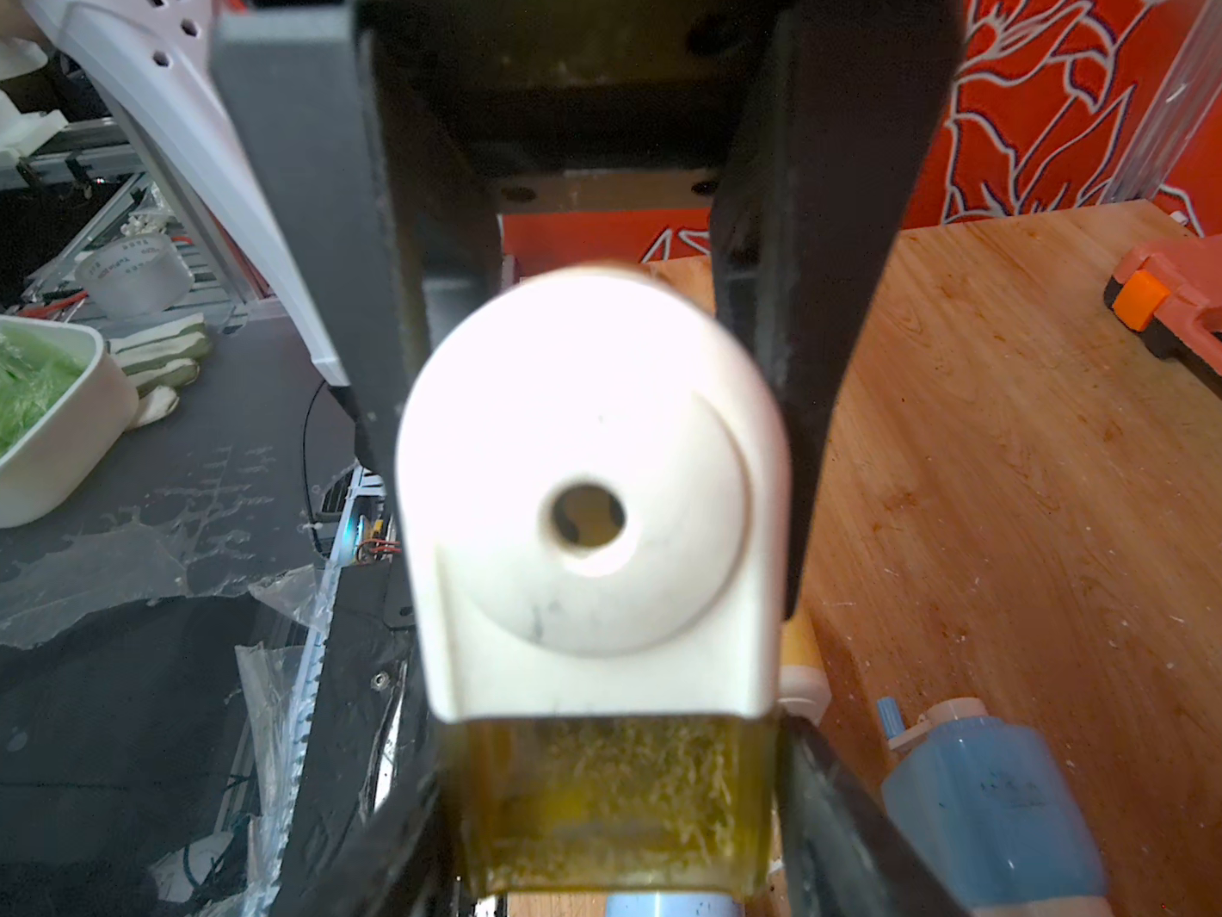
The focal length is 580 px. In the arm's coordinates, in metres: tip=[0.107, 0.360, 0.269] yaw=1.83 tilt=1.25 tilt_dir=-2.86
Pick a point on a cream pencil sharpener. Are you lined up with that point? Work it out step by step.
Cream pencil sharpener: pixel (589, 492)
Going straight down, the gripper lands at: (645, 910)
Offset right in the picture ≈ 0.000 m
Offset up in the picture ≈ 0.007 m
Picture right, in the arm's axes = (cos(yaw), sin(yaw)) = (cos(1.83), sin(1.83)) = (-0.256, 0.967)
Picture up, in the arm's axes = (-sin(yaw), cos(yaw)) = (-0.967, -0.256)
Move = offset right * picture right + offset up * picture up = 0.000 * (-0.256, 0.967) + 0.007 * (-0.967, -0.256) = (-0.007, -0.002) m
Goal = tip + move = (0.107, 0.360) + (-0.007, -0.002) = (0.100, 0.358) m
Length of the move = sqrt((-0.007)^2 + (-0.002)^2) = 0.007 m
Lined up (within 0.02 m)? 0.007 < 0.02, so yes
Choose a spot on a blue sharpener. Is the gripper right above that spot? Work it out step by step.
Blue sharpener: pixel (990, 814)
Going straight down, the gripper lands at: (645, 910)
Offset right in the picture ≈ 0.139 m
Offset up in the picture ≈ 0.029 m
Picture right, in the arm's axes = (cos(yaw), sin(yaw)) = (cos(1.83), sin(1.83)) = (-0.256, 0.967)
Picture up, in the arm's axes = (-sin(yaw), cos(yaw)) = (-0.967, -0.256)
Move = offset right * picture right + offset up * picture up = 0.139 * (-0.256, 0.967) + 0.029 * (-0.967, -0.256) = (-0.064, 0.127) m
Goal = tip + move = (0.107, 0.360) + (-0.064, 0.127) = (0.043, 0.487) m
Length of the move = sqrt((-0.064)^2 + 0.127^2) = 0.142 m
Lined up (within 0.02 m)? 0.142 >= 0.02, so no
